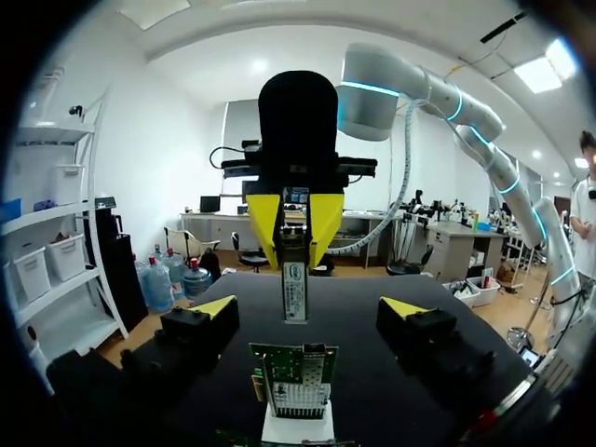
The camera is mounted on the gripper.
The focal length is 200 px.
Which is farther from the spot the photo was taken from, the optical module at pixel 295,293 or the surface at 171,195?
The surface at 171,195

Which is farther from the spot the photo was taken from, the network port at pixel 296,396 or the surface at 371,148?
The surface at 371,148

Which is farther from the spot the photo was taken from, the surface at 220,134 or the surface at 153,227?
The surface at 220,134

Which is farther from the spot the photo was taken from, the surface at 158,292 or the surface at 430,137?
The surface at 430,137

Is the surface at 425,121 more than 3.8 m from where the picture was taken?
No

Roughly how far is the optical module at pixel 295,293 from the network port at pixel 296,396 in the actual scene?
0.11 m

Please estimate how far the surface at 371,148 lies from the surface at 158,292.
3.18 m

